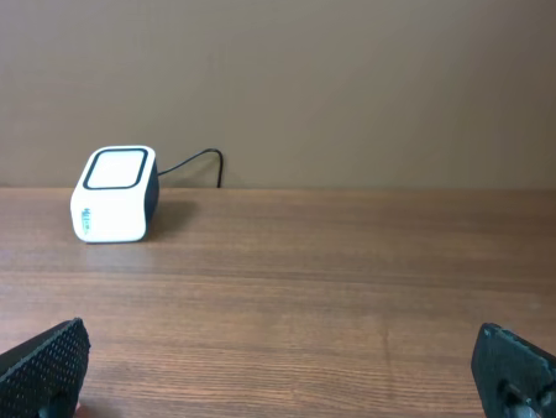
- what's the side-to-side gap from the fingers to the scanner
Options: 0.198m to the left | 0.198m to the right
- 0.198m to the left
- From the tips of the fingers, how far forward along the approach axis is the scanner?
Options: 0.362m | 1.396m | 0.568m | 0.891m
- 0.362m
